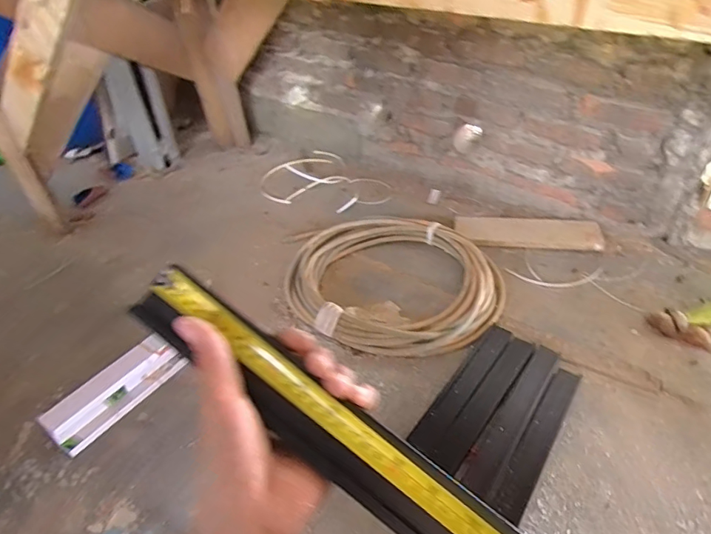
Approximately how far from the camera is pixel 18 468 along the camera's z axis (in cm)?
78.1

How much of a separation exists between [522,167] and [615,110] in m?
0.250

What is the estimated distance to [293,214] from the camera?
1308 millimetres

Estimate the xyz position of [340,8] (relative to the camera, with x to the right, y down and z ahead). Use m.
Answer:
(-0.034, -0.644, 1.225)

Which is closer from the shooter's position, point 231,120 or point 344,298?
point 344,298

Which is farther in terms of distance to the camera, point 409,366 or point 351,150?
point 351,150

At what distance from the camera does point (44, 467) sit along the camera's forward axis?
2.568 ft

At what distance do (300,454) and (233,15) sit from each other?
1.191 m

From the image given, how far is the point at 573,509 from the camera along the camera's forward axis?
66.6 cm

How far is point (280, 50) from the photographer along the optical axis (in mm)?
1402

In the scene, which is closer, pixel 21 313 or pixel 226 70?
pixel 21 313

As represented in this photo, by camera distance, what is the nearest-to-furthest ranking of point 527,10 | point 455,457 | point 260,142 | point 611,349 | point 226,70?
point 527,10 < point 455,457 < point 611,349 < point 226,70 < point 260,142

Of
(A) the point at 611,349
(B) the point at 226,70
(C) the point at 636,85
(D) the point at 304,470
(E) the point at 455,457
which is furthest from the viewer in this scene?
(B) the point at 226,70

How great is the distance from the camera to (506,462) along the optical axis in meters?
0.712

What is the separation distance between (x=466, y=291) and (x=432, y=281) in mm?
175

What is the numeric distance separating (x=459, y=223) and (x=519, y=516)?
0.723 meters

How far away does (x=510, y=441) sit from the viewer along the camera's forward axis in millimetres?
739

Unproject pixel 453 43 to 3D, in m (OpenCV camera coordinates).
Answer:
(0.242, -0.542, 1.169)

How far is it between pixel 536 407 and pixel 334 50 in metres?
1.097

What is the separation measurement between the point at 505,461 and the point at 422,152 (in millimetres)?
902

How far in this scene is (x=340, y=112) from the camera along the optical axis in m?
1.441

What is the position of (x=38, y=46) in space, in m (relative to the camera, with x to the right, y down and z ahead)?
(-0.490, -0.342, 0.794)

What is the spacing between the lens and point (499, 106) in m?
1.187
